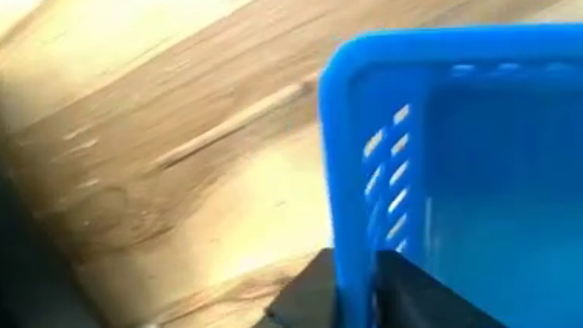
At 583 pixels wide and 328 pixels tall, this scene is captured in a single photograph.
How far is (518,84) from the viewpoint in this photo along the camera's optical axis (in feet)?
0.392

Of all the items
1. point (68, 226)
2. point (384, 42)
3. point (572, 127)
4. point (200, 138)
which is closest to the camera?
point (384, 42)

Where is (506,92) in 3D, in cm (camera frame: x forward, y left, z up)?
(12.1, -5.3, 1.8)

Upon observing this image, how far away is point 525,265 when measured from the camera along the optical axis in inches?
5.18

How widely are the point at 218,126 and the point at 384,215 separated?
0.062 metres

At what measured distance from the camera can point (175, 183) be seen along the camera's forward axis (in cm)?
15.8

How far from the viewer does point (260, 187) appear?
0.151m

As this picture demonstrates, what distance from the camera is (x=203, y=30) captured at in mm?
140

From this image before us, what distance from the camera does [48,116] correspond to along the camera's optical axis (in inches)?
6.41

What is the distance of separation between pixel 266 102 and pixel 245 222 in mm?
38

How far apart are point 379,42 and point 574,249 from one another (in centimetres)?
9.4

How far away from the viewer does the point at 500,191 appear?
128mm

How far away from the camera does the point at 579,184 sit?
0.405ft

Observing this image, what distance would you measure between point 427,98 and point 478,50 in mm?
59

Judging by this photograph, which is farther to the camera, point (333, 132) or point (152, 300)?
point (152, 300)

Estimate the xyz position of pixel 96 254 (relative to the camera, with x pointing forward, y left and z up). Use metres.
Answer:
(0.176, 0.067, -0.031)

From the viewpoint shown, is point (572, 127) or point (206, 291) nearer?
point (572, 127)

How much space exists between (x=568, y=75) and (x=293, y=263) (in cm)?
9.3

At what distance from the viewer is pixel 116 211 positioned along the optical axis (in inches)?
6.56

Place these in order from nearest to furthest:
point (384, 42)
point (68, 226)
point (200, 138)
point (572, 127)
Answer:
point (384, 42) < point (572, 127) < point (200, 138) < point (68, 226)

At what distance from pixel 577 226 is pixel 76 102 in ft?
0.487

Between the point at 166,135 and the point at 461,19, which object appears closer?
the point at 461,19

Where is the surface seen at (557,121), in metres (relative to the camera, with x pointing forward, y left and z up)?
(0.120, -0.066, 0.011)
